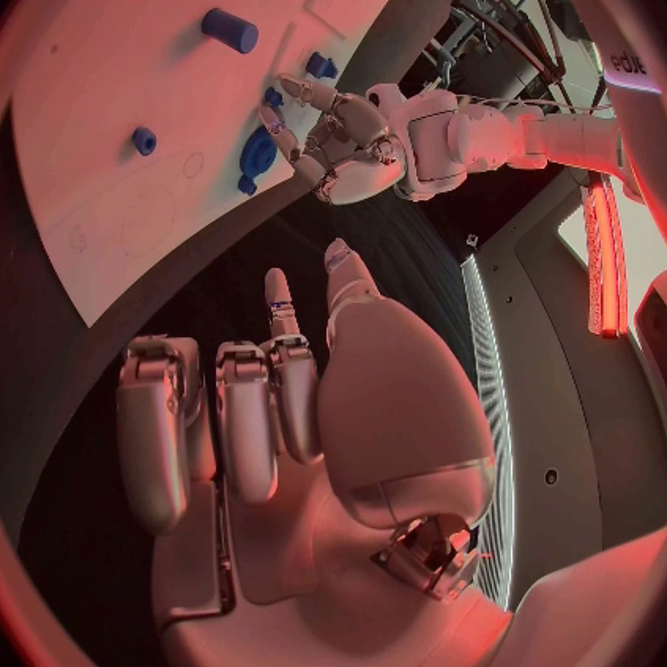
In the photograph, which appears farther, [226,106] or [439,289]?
[439,289]

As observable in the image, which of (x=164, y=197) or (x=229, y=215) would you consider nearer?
(x=164, y=197)

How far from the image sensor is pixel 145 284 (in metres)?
0.192

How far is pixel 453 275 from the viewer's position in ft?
7.967

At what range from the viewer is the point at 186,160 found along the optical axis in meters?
0.142

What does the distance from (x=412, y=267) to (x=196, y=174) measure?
160.8cm

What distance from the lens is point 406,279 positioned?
1.411m

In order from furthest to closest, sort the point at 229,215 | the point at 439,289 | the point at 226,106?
the point at 439,289 > the point at 229,215 > the point at 226,106

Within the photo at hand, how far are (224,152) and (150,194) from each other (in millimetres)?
91

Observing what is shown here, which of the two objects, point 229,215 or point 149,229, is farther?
point 229,215

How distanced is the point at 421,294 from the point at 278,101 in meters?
1.528

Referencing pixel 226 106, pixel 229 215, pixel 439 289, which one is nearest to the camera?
pixel 226 106

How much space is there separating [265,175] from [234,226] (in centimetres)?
8.8

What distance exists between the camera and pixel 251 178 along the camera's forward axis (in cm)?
24.4

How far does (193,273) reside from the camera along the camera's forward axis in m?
0.289

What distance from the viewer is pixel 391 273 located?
129.5 cm

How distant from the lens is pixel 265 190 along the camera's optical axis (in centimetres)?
34.1

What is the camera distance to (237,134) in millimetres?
177

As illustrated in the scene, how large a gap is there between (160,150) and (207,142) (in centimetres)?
5.4

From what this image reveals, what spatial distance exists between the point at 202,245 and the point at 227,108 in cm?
17.1

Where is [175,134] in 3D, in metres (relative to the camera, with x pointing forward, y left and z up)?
(0.113, 0.128, 0.128)

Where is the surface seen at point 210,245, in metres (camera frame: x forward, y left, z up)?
(0.287, 0.192, 0.109)

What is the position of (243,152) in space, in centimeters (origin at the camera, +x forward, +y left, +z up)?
(20.4, 10.8, 17.3)
